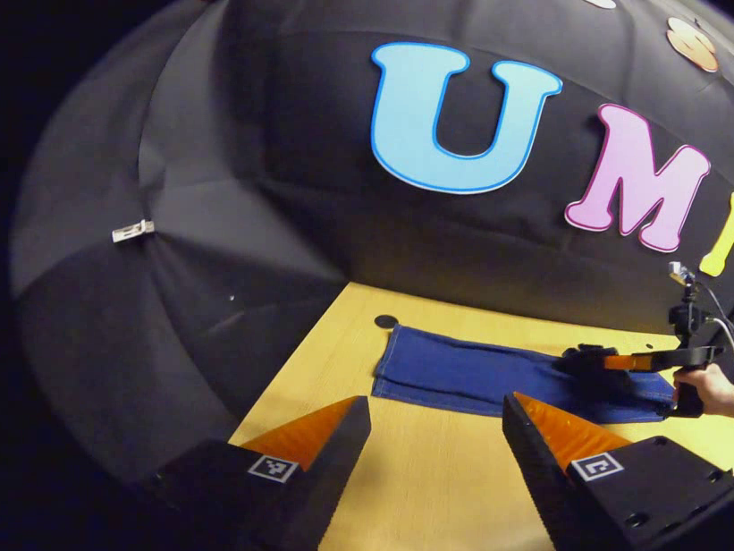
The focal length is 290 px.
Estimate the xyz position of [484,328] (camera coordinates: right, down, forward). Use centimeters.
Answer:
(23.9, 12.8, 54.8)

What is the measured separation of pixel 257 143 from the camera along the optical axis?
48.4cm

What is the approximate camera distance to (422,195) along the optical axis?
1.602 ft

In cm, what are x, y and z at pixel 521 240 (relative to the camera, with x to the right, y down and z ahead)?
(29.2, -7.8, 48.3)

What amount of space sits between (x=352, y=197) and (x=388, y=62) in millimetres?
291

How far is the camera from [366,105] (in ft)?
1.315

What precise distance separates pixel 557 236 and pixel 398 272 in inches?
13.51

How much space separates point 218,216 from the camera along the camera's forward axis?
52.1 centimetres

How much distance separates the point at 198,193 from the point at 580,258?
783 millimetres

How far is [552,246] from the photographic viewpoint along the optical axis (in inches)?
18.36

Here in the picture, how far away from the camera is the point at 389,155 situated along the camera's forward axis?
1.468 ft

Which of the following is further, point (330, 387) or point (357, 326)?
point (357, 326)

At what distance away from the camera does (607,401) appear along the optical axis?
0.327 meters

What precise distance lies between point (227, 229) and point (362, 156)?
0.319m

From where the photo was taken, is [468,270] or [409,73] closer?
[409,73]

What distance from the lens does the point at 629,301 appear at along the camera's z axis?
472mm

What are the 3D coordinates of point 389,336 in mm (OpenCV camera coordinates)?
(38, 126, 508)

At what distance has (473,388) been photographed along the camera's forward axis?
1.289 ft

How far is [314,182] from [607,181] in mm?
552

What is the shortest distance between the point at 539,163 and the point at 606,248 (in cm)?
25.1

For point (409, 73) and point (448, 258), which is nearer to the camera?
point (409, 73)
